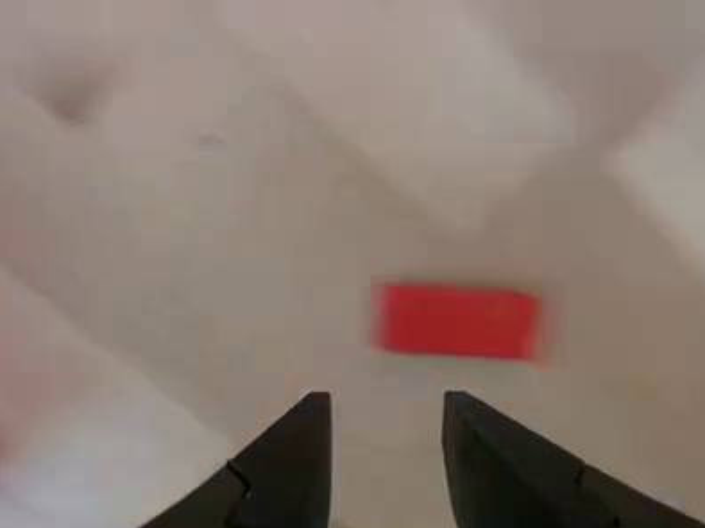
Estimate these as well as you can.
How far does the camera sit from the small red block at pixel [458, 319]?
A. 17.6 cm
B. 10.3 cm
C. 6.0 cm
A.
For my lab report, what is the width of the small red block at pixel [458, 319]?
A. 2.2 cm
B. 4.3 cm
A.
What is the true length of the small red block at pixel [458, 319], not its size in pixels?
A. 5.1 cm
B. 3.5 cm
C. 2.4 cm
A.
